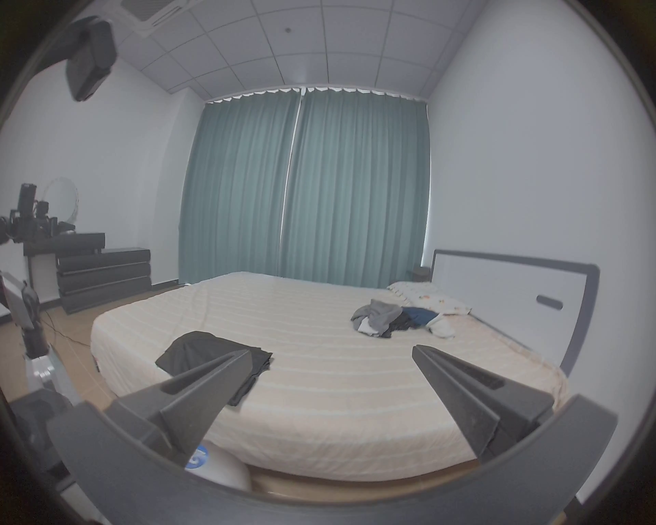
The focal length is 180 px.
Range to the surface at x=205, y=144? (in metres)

It's roughly 1.968 m from the lens.

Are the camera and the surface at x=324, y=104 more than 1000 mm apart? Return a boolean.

True

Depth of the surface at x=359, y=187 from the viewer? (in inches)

Estimated at 76.1 in.

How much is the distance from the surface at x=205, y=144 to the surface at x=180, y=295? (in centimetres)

Estimated: 239.0 cm.

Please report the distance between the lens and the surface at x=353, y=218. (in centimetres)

About 198.4 cm from the camera.

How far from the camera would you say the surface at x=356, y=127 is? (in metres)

Close to 1.841 m.

